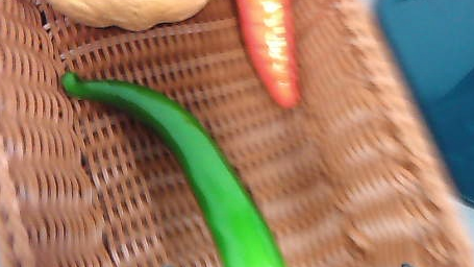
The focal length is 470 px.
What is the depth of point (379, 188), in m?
0.251
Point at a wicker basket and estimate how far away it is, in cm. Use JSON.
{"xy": [38, 217], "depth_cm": 20.1}
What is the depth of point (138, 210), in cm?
25.1
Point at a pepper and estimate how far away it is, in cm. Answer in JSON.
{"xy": [218, 186], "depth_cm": 23.1}
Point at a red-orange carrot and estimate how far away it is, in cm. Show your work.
Position in the image: (263, 14)
Edges: (239, 25), (292, 13)
Apparent size = √((292 − 239)² + (25 − 13)²) = 54 px
Physical size ≈ 3.1 cm
Depth = focal length × physical size / apparent size = 470 × 3.1 / 54 = 27.0 cm
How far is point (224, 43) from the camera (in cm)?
28.5
